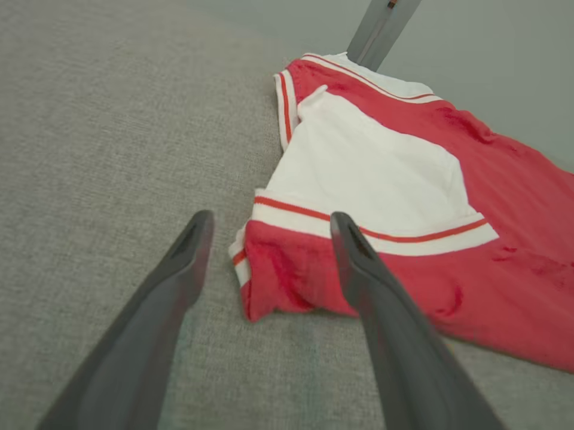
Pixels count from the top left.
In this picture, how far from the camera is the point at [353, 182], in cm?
From the viewpoint of this photo, the point at [353, 182] is 17.9 centimetres away.
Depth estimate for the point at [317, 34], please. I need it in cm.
The point at [317, 34] has a depth from the camera of 57.2 centimetres.
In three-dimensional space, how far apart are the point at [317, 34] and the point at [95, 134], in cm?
The point at [95, 134] lies at a distance from the point at [317, 34] of about 55.8 centimetres.
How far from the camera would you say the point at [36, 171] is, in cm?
The range from the camera to the point at [36, 171] is 12.2 centimetres.
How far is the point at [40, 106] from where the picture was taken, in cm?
From the viewpoint of this photo, the point at [40, 106] is 14.2 centimetres away.
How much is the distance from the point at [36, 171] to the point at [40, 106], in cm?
Between the point at [36, 171] and the point at [40, 106], the distance is 4.8 centimetres.
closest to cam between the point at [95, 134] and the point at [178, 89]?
Looking at the point at [95, 134] and the point at [178, 89], what sits nearer the lens is the point at [95, 134].
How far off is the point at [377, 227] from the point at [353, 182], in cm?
The point at [377, 227] lies at a distance from the point at [353, 182] of about 3.1 centimetres.
